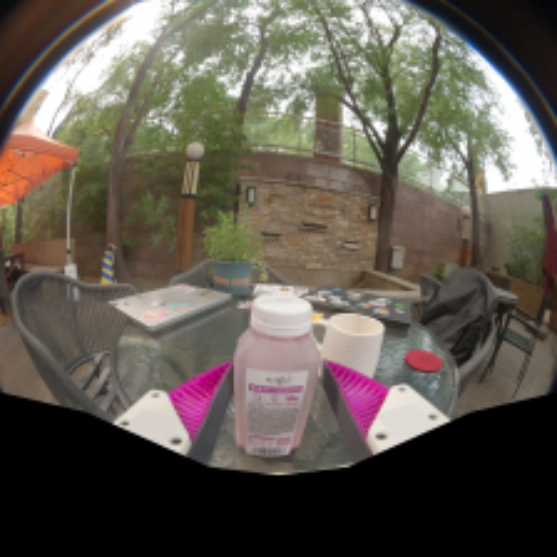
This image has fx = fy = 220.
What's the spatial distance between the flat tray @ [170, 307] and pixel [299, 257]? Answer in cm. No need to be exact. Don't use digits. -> three hundred twenty-eight centimetres
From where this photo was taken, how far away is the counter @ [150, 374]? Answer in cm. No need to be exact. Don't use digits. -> twenty-six centimetres
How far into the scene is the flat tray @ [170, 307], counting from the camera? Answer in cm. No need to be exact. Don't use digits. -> fifty-two centimetres
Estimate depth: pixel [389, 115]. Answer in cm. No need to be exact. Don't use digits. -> two hundred ninety-five centimetres
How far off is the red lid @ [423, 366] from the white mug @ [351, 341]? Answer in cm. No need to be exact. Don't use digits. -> twenty-one centimetres
